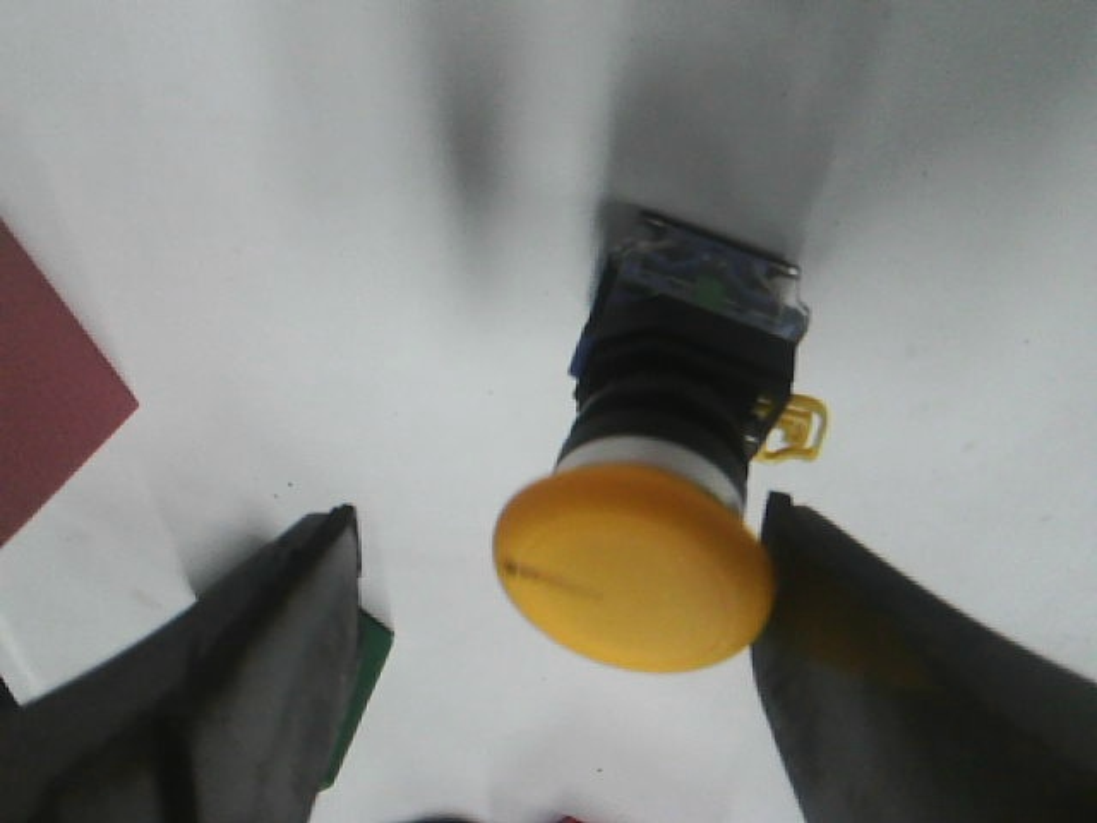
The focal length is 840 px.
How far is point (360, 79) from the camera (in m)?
0.163
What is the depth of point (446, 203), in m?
0.174
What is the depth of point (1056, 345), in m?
0.158
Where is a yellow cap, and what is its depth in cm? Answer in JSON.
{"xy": [619, 558], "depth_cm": 10.9}
